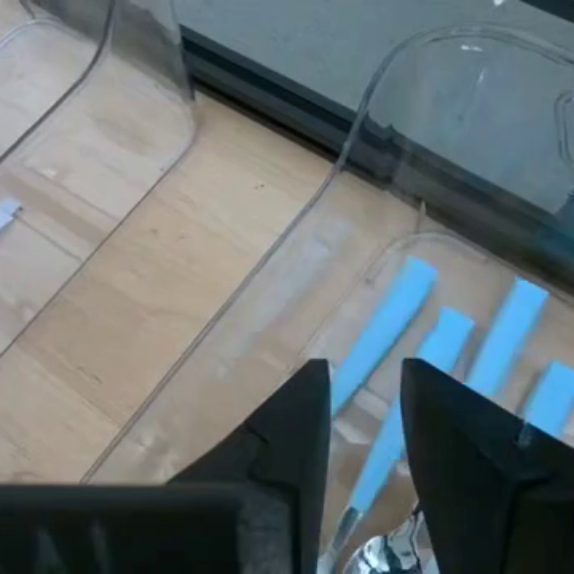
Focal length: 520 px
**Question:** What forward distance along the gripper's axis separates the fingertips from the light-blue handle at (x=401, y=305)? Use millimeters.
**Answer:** 112mm ahead.

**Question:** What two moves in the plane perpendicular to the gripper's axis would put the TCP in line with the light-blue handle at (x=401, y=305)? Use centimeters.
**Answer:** Move the gripper 2.7cm to the right and 3.0cm down.

